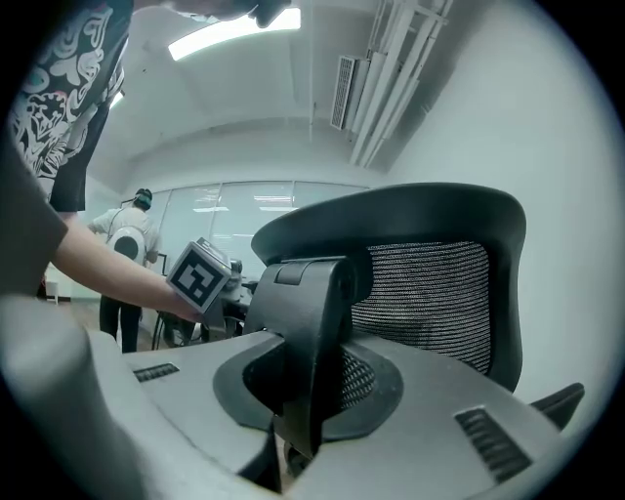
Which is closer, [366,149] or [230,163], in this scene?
[366,149]

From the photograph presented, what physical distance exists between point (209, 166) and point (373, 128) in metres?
2.46

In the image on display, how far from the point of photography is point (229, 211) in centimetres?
180.9

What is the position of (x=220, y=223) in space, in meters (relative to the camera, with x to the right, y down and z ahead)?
(-1.231, -0.335, 1.773)

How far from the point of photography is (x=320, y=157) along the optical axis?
2.02 m

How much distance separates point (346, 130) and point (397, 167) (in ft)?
3.41

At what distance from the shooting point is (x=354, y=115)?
1367 millimetres

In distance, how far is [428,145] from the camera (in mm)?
1065

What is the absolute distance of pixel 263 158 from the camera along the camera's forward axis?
1978mm

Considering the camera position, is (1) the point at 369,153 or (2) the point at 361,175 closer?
(1) the point at 369,153

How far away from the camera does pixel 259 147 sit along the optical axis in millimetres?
2014

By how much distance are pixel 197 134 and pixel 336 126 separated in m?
2.39

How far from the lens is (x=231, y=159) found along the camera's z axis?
1959 mm

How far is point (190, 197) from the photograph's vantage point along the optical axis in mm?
1830

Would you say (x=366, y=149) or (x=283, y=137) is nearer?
(x=366, y=149)

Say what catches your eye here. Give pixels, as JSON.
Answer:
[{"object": "black back support", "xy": [307, 321]}]

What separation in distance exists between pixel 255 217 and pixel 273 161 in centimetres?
92.1

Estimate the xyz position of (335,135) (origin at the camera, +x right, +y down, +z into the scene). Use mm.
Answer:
(391, -1910, 2122)
